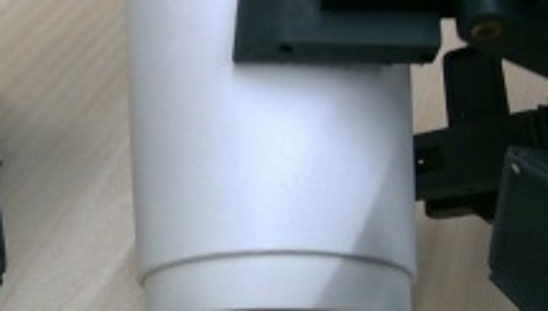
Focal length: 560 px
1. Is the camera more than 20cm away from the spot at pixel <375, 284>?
no
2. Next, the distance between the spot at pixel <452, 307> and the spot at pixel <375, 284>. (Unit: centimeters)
~13.8cm
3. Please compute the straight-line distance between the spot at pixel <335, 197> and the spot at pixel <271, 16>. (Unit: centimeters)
~4.1cm
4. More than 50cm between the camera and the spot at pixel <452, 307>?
no
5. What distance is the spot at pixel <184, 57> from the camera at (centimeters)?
~12.9cm
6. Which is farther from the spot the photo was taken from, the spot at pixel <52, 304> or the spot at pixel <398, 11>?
the spot at pixel <52, 304>
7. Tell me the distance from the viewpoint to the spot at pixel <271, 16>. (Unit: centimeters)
~11.7cm
